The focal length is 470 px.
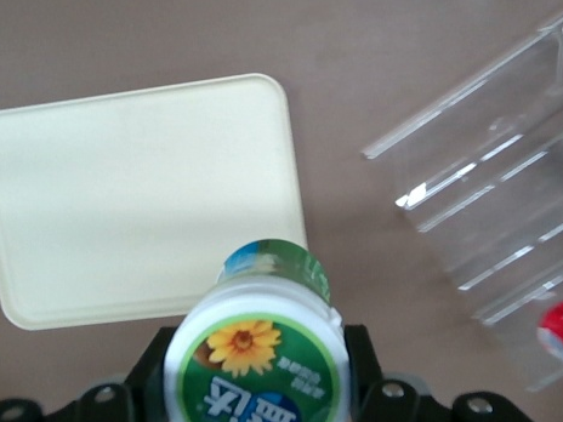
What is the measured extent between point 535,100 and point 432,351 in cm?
31.2

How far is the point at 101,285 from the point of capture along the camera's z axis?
584 millimetres

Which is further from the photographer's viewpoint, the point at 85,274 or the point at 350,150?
the point at 85,274

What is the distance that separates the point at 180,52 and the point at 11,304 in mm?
381

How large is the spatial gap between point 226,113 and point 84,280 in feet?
0.891

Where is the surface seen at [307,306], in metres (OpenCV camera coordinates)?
(0.008, 0.027, 0.136)

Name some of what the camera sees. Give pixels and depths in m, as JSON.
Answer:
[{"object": "yellow flower", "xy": [243, 346], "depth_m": 0.134}, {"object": "tray", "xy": [131, 200], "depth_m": 0.560}]

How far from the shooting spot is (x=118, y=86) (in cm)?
53.8

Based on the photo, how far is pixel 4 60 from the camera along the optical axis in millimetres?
545

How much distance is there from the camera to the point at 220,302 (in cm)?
13.5

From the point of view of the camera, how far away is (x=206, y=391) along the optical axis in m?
0.136

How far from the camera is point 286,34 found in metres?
0.509

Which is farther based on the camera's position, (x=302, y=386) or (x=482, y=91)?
(x=482, y=91)

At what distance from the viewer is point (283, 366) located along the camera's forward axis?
0.134m

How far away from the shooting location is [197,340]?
13.4cm

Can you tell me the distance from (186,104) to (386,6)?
248 millimetres

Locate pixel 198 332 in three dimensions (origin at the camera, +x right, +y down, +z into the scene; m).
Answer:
(-0.023, 0.034, 0.134)

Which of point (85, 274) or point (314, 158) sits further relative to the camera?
point (85, 274)
